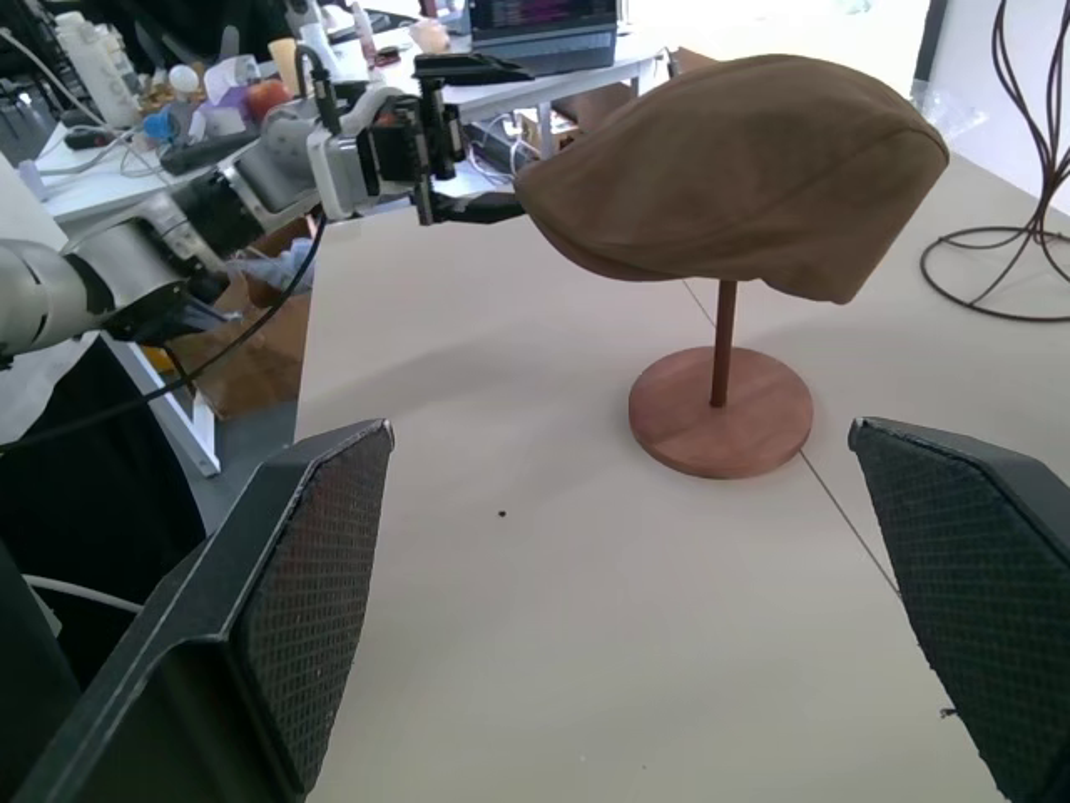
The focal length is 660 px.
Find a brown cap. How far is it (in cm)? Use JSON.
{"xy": [778, 171], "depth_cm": 34.6}
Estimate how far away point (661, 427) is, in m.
0.512
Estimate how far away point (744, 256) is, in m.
0.366
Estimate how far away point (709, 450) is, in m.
0.488
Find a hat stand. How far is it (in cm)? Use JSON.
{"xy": [738, 427], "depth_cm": 50.2}
